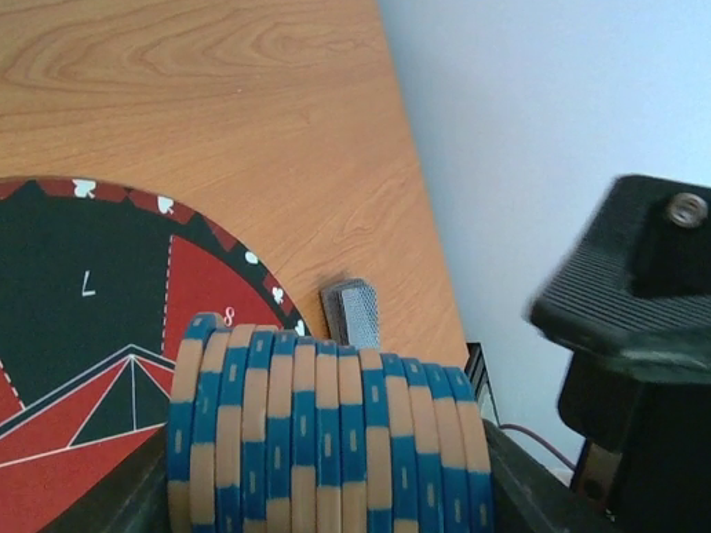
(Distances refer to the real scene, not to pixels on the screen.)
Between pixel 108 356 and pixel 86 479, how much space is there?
0.063m

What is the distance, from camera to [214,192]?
1.270 feet

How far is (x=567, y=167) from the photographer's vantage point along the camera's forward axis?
78.7cm

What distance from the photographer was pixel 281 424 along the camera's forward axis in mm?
72

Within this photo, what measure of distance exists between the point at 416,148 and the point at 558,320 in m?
0.806

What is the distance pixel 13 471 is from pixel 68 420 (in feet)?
0.109

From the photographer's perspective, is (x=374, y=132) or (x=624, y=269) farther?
(x=374, y=132)

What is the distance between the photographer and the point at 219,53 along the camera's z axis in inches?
16.29

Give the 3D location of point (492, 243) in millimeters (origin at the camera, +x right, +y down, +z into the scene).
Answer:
(215, -38, 869)

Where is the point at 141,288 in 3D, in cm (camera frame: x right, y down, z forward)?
(-12.8, 1.3, 31.3)

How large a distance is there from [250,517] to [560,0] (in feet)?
2.626

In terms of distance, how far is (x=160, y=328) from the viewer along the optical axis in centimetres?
32.2

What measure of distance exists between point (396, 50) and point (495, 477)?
0.819 metres

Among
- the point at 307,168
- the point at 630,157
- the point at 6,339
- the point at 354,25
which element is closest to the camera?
the point at 6,339

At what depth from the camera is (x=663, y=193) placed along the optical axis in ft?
0.392

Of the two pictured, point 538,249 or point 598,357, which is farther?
point 538,249

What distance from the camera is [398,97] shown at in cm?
77.3

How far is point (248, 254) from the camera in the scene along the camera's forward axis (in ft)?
1.351

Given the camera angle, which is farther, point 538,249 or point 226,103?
point 538,249

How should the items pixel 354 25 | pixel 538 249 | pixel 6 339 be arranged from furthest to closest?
1. pixel 538 249
2. pixel 354 25
3. pixel 6 339

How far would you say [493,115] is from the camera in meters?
0.795

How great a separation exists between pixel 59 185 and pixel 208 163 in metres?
0.128

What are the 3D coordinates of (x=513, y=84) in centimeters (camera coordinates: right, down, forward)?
(22.1, -25.7, 76.9)
